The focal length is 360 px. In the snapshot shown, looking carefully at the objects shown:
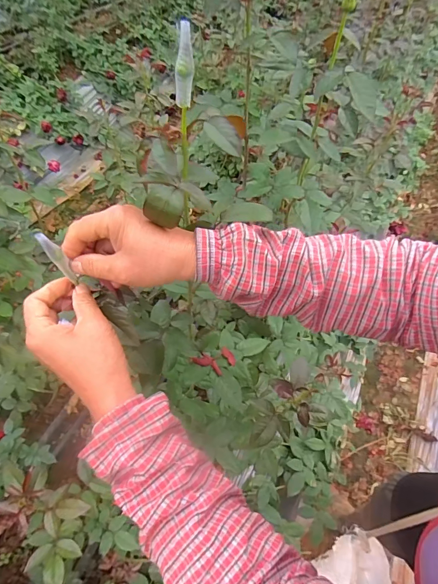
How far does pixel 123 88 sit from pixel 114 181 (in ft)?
6.081

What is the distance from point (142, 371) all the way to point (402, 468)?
4.044 feet

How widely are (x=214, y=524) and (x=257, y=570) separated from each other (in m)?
0.046

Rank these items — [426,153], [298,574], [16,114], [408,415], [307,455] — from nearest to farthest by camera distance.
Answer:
1. [298,574]
2. [307,455]
3. [408,415]
4. [16,114]
5. [426,153]

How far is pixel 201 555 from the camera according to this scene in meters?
0.267

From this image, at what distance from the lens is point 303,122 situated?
1.989ft

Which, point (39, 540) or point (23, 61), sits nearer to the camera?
point (39, 540)

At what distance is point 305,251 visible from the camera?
0.350 metres

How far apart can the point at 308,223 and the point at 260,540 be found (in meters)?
0.434

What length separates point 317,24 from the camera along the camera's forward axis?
5.688 feet

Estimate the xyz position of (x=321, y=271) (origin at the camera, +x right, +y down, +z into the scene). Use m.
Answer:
(0.100, -0.019, 0.344)

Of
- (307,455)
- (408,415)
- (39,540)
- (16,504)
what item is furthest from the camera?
(408,415)

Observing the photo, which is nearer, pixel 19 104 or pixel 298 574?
pixel 298 574

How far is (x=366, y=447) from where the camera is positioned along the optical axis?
1.297 m

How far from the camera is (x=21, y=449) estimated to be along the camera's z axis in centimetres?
77.6

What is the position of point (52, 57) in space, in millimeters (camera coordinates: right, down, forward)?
(-964, -1354, 2110)

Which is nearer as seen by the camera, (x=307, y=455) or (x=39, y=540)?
(x=39, y=540)

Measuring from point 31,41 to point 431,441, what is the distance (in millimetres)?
2853

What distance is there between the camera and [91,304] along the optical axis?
370 millimetres

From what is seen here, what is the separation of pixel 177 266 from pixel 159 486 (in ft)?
0.637

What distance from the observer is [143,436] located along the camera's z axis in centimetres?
30.5

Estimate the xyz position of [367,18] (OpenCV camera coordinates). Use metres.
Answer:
(0.549, -1.011, 1.346)

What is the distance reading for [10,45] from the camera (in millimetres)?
2119
